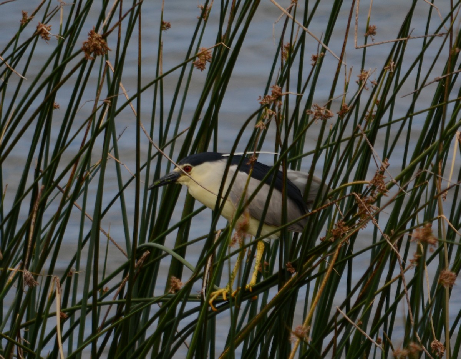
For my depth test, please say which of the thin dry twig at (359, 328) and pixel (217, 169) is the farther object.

Pixel (217, 169)

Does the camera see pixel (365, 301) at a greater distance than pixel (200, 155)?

No

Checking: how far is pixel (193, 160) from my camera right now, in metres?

2.78 m

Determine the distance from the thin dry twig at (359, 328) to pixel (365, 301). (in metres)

0.16 m

